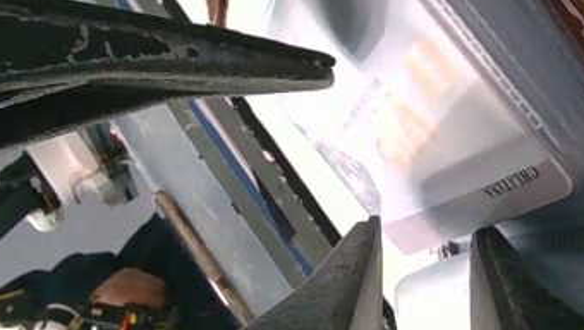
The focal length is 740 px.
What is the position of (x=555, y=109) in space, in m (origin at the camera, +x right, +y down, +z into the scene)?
(0.036, -0.008, 0.096)

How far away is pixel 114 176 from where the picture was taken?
108.2cm

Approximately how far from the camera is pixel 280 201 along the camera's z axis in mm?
335

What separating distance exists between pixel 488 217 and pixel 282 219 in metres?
0.223

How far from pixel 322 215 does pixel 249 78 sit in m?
0.183

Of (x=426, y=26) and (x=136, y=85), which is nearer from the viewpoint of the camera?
(x=426, y=26)

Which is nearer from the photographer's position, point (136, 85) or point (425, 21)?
point (425, 21)

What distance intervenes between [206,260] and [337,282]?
61.0cm

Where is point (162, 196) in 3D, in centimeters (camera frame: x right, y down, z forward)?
(-11.5, 2.9, 71.8)

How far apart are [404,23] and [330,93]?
4.1 cm

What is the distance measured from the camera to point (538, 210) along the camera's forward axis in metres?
0.113

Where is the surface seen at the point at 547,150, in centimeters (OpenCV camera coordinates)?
(3.5, -0.2, 9.9)

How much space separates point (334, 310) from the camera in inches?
3.84

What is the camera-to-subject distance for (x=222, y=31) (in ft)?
0.372

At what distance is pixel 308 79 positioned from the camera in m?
0.123

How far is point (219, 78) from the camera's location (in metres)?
0.116

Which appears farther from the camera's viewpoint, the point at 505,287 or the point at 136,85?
the point at 136,85

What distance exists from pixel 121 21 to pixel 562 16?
0.197ft

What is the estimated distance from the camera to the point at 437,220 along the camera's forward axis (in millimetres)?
144

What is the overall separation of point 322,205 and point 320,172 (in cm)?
2.7

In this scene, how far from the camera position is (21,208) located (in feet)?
3.713
